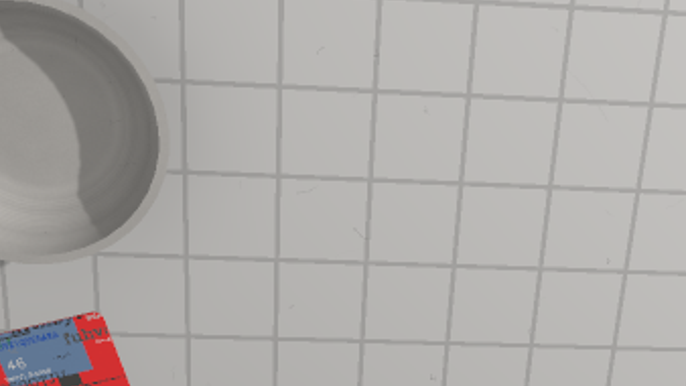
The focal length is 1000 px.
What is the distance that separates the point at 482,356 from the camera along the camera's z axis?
0.343 m

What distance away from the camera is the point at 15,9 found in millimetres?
290

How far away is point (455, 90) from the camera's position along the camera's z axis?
1.014ft

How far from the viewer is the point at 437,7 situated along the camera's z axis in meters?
0.300

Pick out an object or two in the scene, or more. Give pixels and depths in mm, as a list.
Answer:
- bowl (21,126): 311 mm

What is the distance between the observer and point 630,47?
0.304 meters

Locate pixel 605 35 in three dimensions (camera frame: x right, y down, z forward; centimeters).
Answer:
(8.1, -4.9, 30.2)

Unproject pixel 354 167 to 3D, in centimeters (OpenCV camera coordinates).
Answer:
(0.4, -0.8, 31.9)

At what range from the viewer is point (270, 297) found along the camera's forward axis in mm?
335

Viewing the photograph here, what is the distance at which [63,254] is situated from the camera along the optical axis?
1.015ft

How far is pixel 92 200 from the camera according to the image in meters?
0.316
